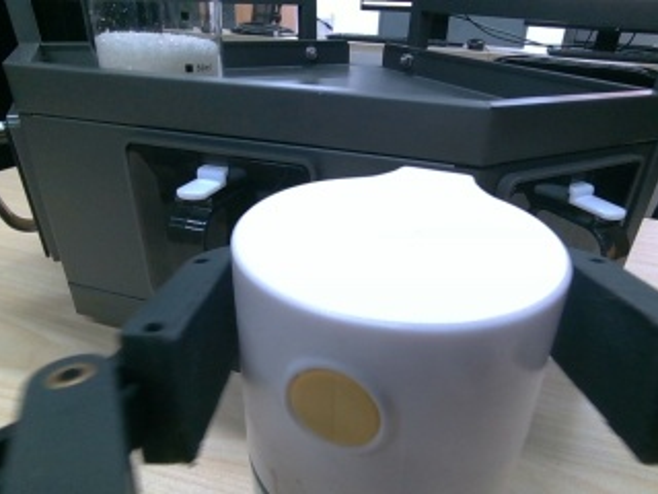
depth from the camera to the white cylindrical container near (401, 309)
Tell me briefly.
Approximately 64mm.
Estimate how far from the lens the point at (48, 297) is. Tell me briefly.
I'd say 355mm.
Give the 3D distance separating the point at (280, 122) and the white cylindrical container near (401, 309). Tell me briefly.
I get 159mm.
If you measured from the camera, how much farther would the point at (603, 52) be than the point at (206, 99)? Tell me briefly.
The gap is 1297mm.
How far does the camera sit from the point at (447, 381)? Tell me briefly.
I'd say 66mm.
